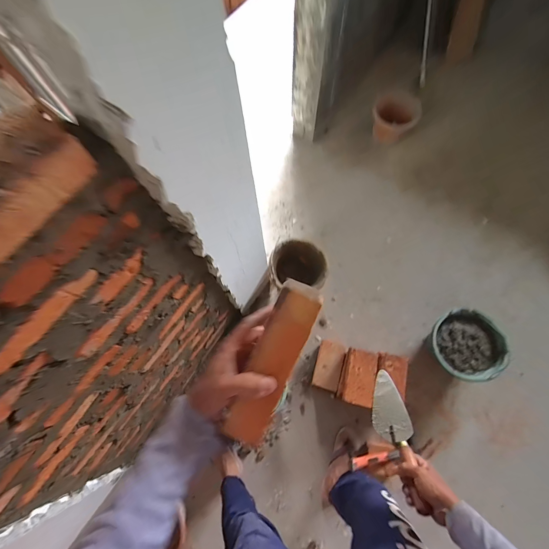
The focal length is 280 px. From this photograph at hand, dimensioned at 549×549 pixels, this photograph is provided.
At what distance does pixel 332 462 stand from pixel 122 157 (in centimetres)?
121.3

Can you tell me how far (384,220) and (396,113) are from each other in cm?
60.5

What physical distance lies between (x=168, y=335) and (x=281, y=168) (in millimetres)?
1090

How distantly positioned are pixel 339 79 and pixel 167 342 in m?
1.342

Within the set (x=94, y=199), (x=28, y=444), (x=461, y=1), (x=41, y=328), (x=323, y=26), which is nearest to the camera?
(x=94, y=199)

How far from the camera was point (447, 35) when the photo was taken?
4.648ft

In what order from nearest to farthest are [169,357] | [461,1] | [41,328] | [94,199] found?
[94,199]
[41,328]
[169,357]
[461,1]

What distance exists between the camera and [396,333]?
130.8 cm

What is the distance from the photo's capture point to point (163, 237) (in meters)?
0.539

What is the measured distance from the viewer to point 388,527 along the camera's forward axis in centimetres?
56.1

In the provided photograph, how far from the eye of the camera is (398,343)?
1299mm

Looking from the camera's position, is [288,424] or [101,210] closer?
[101,210]

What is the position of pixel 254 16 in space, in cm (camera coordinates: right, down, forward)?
(-12.5, -162.4, 178.9)

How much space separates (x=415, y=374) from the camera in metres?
1.224

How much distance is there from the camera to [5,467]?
517mm

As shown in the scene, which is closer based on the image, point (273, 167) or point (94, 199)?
point (94, 199)

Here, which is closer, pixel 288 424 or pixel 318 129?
pixel 288 424

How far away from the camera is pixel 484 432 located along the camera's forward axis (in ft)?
3.825

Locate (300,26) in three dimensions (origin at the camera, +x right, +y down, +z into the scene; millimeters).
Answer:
(98, -924, 1057)

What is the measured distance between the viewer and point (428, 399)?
1203 mm

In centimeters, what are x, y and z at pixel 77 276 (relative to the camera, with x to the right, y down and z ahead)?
(-29.1, 0.3, 42.0)

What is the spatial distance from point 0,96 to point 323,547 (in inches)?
70.68

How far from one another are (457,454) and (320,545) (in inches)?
25.97
